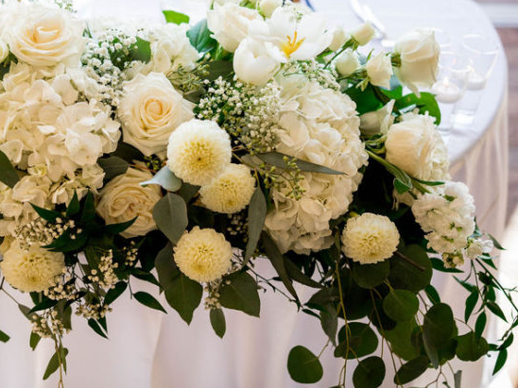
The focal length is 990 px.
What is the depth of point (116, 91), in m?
1.14
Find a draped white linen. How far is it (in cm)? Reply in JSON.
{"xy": [138, 341], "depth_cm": 154.4}
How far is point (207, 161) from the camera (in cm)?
104.5
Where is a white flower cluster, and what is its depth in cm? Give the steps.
Pixel: (315, 143)
Edges: (302, 73), (313, 250)
Apparent size = √((313 − 302)² + (250 − 73)²) = 177 px
Physical size ≈ 20.0 cm
Distance = focal length × physical size / apparent size = 990 × 20.0 / 177 = 111.9 cm
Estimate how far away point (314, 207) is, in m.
1.10
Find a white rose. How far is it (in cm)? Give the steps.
Pixel: (151, 112)
Edges: (146, 155), (157, 73)
Apparent size = √((157 − 146)² + (155 − 73)²) = 83 px
Physical size ≈ 9.3 cm
Distance = focal length × physical size / apparent size = 990 × 9.3 / 83 = 110.9 cm
